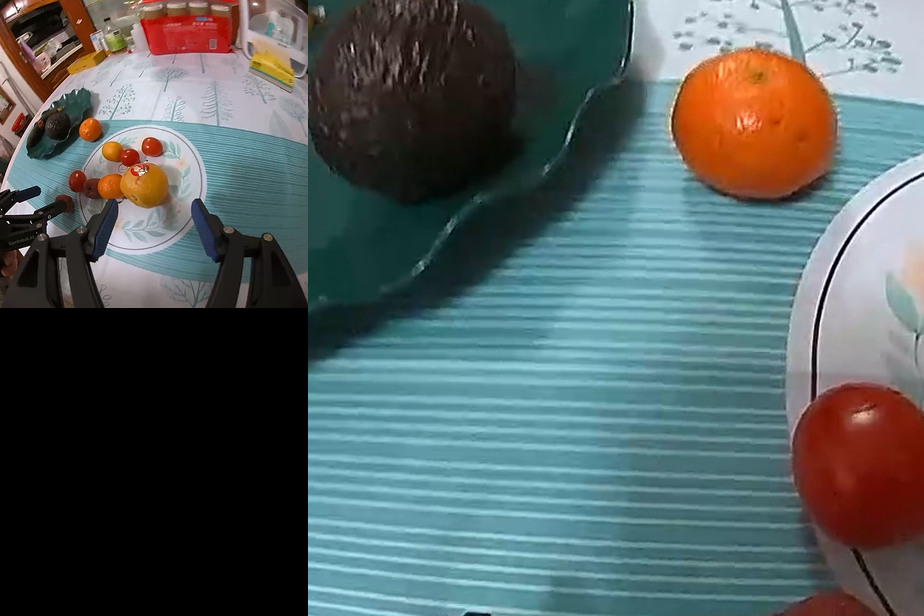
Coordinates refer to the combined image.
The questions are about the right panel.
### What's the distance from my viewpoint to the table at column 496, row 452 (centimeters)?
Somewhere near 15.9 centimeters.

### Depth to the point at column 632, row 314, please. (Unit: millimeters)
It's about 176 millimeters away.

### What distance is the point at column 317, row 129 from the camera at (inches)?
I'd say 6.6 inches.

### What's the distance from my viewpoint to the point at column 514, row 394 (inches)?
It's 6.5 inches away.

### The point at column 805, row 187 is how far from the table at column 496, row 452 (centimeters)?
Around 11.6 centimeters, point to point.

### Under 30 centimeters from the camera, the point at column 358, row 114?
yes

